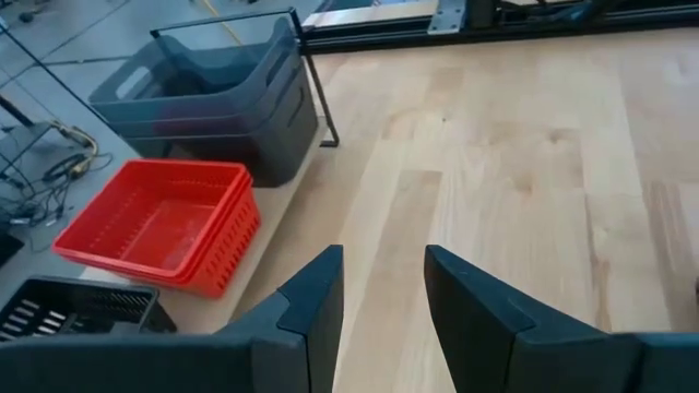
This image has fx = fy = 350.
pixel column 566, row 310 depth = 28 centimetres
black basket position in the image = column 75, row 308
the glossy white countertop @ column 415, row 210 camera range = No glossy white countertop visible
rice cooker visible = False
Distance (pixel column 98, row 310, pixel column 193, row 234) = 11 centimetres
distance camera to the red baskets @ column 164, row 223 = 39 centimetres
